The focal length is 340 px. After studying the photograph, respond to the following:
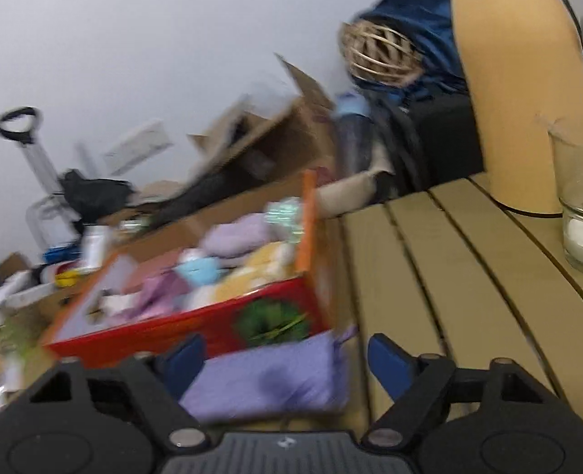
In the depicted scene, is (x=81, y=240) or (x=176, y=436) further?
(x=81, y=240)

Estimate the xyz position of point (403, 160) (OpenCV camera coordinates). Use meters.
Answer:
(0.142, -0.098, 0.407)

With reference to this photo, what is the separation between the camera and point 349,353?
0.773ft

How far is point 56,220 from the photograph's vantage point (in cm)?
111.4

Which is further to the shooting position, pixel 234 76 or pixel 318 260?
pixel 234 76

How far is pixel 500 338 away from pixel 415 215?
0.648 ft

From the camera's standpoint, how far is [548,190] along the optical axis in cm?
24.4

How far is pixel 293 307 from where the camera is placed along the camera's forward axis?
0.226 metres

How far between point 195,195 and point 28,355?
460 mm

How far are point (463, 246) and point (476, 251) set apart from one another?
16mm

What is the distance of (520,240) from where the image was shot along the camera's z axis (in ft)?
0.832

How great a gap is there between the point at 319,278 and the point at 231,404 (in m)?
0.116

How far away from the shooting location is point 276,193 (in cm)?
42.7

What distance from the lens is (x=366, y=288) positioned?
291mm

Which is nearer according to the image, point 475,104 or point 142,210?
point 475,104

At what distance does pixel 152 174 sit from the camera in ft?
3.365

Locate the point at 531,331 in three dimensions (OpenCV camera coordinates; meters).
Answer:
(0.162, 0.061, 0.179)

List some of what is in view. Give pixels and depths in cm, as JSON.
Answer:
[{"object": "slatted wooden table", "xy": [446, 277], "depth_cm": 26.0}, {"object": "yellow thermos jug", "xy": [523, 82], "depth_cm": 21.3}]
